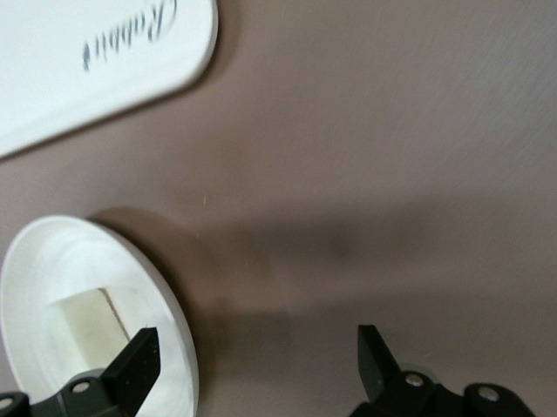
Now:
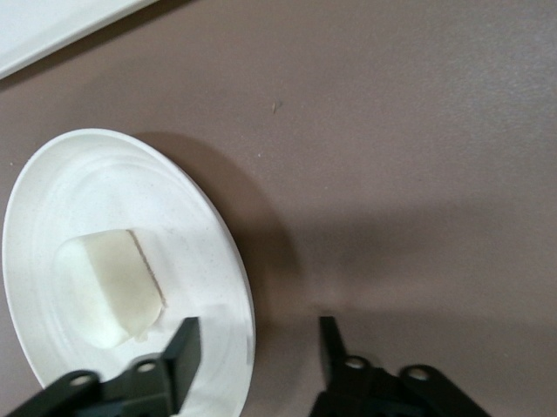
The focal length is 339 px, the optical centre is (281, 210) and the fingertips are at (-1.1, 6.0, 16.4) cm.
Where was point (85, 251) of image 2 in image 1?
[64, 313]
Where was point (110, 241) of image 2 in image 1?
[84, 301]
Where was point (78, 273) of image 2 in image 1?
[58, 332]
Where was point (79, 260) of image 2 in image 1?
[59, 321]
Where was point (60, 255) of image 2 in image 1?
[45, 317]
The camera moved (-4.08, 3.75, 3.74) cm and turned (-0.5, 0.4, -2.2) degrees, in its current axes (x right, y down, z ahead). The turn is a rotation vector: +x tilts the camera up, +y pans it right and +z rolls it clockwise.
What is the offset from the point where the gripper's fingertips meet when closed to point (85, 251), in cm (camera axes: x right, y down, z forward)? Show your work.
Same point in image 1: (64, 313)
Lens distortion: small
Without the rotation = (64, 313) rotated by (0.5, -0.4, 2.2) degrees = (57, 302)
Shift in y = 302 - 251 = 51 px
Pixels from centre = 302 - 210 = 92 px
Depth = (focal length * move down - pixels from centre * move ahead) / shift = (339 * 3.75 - 92 * 3.74) / 51 = (1271.25 - 344.08) / 51 = 927.17 / 51 = 18.2 cm
Right of the camera = (x - centre x) * depth / focal length = (85 - 281) * 18.2 / 339 = -10.5 cm
Down from the camera = (y - centre y) * depth / focal length = (251 - 210) * 18.2 / 339 = 2.2 cm
Offset = (right, down, depth) - fingertips = (-10.5, 2.2, 18.2) - (-1.1, 6.0, 16.4) = (-9.4, -3.8, 1.8) cm
Between the fingers? no
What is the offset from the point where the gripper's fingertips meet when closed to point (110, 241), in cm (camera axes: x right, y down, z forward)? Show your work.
Same point in image 1: (84, 301)
Lens distortion: small
Without the rotation = (84, 301) rotated by (0.5, -0.4, 2.2) degrees = (78, 291)
Shift in y = 291 - 241 = 50 px
Pixels from centre = 291 - 210 = 81 px
Depth = (focal length * move down - pixels from centre * move ahead) / shift = (339 * 3.75 - 81 * 3.74) / 50 = (1271.25 - 302.94) / 50 = 968.31 / 50 = 19.4 cm
Right of the camera = (x - centre x) * depth / focal length = (110 - 281) * 19.4 / 339 = -9.8 cm
Down from the camera = (y - centre y) * depth / focal length = (241 - 210) * 19.4 / 339 = 1.8 cm
Offset = (right, down, depth) - fingertips = (-9.8, 1.8, 19.4) - (-1.1, 6.0, 16.4) = (-8.7, -4.2, 3.0) cm
Between the fingers? no
